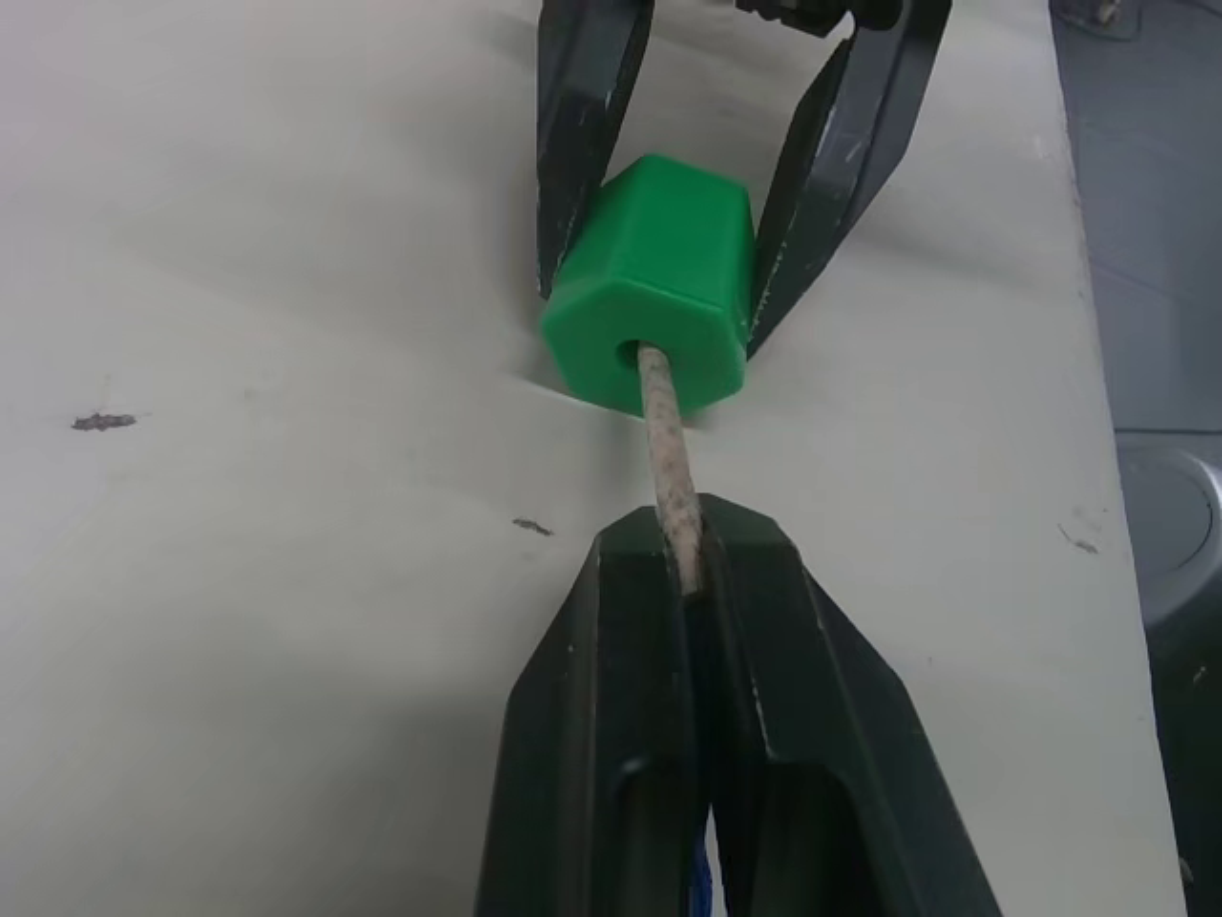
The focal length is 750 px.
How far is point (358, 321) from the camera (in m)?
0.13
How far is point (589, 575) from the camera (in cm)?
8.1
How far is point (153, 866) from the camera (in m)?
0.08
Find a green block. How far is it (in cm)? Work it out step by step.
Location: (655, 272)
Edge pixels: (556, 280), (749, 291)
Size in the image = sqrt((749 - 556)^2 + (291 - 280)^2) = 193 px
Physical size ≈ 3.0 cm
Depth = focal length * physical size / size in the image = 750 * 3.0 / 193 = 11.7 cm
